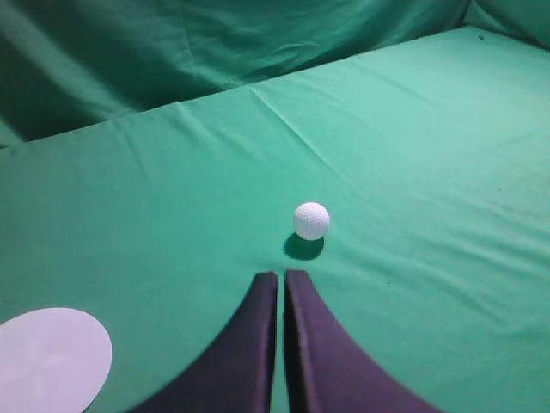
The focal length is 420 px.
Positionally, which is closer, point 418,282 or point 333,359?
point 333,359

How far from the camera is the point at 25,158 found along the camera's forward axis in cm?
53.6

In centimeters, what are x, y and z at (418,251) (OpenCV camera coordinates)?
(13.9, 5.7, 41.8)

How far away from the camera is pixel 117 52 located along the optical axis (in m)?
0.566

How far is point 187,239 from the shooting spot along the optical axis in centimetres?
43.4

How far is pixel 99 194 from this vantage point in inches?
19.17

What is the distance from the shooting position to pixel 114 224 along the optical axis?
17.74 inches

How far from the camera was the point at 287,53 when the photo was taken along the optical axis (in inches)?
27.63

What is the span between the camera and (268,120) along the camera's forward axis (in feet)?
1.956

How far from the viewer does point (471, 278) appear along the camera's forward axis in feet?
1.289

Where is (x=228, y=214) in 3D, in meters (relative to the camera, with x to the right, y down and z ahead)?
(-0.054, 0.023, 0.460)

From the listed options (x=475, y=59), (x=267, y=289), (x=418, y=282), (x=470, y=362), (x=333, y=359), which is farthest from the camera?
(x=475, y=59)

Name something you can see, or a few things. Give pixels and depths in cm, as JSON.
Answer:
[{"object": "flat white round plate", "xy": [47, 360], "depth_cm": 33.3}, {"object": "ball", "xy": [311, 220], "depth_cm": 40.8}, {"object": "table cloth", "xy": [284, 129], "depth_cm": 58.0}]

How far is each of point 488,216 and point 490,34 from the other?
1.742ft

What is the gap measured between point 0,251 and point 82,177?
0.123m

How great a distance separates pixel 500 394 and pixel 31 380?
1.150ft

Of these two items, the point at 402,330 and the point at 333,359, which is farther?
the point at 402,330

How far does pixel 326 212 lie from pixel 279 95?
11.27 inches
